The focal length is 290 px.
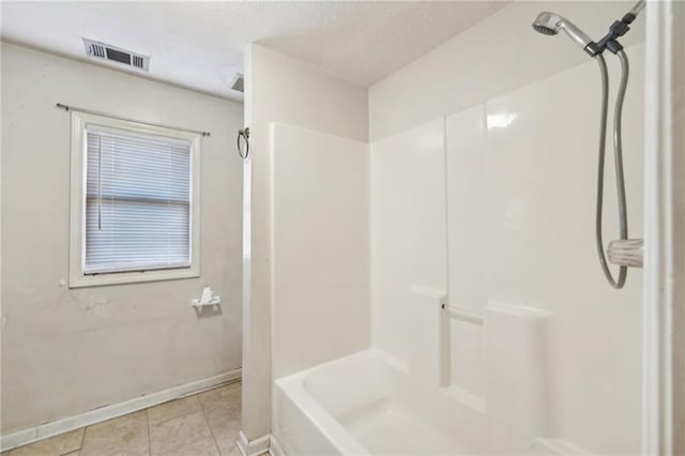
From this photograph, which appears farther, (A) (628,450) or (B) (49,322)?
(B) (49,322)

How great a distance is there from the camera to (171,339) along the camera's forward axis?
89.4 inches

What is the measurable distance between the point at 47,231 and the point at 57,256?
167 millimetres

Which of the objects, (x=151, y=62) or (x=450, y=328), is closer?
(x=450, y=328)

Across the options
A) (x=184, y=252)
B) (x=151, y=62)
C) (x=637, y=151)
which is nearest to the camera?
(x=637, y=151)

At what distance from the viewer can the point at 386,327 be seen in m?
2.06

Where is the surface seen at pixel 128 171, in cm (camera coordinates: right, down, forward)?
(-161, -42, 216)

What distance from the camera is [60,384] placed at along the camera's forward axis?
1.88 metres

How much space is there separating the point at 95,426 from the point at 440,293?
2447 mm

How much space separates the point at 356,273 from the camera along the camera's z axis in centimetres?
211

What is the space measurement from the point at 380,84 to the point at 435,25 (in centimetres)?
62

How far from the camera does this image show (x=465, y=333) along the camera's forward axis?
158cm

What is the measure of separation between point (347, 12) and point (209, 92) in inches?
57.5

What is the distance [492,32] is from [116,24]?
2053 millimetres

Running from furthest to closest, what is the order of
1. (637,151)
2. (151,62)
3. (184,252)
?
(184,252)
(151,62)
(637,151)

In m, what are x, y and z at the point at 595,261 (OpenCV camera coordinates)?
(1.01, 0.13, 1.15)

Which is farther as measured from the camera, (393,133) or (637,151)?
(393,133)

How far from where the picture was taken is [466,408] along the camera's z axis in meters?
1.51

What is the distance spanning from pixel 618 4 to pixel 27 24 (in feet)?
9.50

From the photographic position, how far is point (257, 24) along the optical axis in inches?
62.3

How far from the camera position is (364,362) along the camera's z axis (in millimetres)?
2018

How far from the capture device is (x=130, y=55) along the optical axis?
187 centimetres

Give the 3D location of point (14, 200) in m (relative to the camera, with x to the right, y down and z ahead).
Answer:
(-2.01, -0.17, 1.75)
